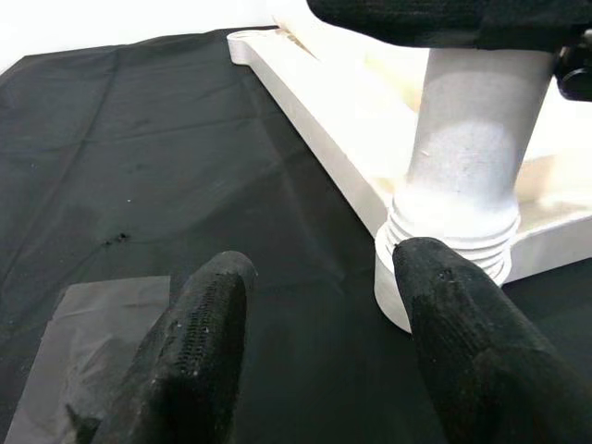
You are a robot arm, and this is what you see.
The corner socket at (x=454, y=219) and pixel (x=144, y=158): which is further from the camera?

Pixel (x=144, y=158)

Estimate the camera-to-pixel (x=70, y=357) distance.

7.5 inches

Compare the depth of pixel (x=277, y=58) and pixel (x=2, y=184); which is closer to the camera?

Pixel (x=2, y=184)

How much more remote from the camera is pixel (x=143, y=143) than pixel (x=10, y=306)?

5.7 inches

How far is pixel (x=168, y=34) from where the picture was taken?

26.0 inches

